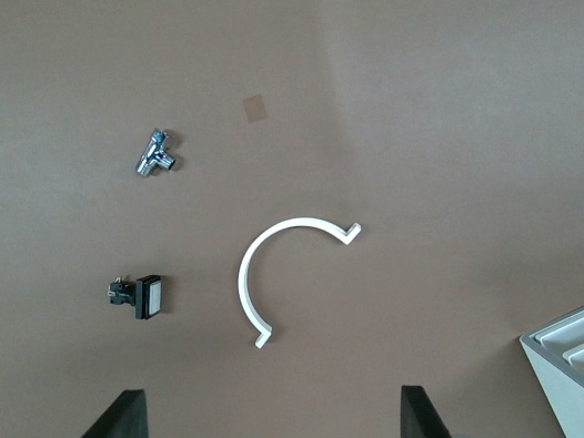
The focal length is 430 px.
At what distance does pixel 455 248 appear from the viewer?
0.537 m

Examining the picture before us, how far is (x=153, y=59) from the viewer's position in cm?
52.6

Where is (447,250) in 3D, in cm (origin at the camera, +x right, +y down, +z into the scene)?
(19.7, 3.9, 53.8)

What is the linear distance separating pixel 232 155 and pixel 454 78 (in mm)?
285

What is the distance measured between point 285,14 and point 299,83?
81mm

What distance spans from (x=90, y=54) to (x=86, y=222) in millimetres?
204

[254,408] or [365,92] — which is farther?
[254,408]

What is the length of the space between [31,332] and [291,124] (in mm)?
434

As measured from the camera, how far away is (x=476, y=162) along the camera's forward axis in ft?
1.725

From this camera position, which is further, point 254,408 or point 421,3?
point 254,408

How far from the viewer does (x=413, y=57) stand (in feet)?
1.693

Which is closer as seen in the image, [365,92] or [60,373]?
[365,92]

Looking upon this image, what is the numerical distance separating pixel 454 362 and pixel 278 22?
48.1 cm

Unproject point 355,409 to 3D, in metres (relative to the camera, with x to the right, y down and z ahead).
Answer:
(0.085, 0.255, 0.563)

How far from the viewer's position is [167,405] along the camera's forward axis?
570mm

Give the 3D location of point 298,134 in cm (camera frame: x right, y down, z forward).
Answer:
(0.8, -10.3, 52.9)

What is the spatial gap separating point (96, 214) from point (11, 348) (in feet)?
0.715

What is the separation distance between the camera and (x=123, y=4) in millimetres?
521

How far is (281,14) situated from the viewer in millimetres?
516

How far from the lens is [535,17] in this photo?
50.7 centimetres

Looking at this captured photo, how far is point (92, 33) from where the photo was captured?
0.526m
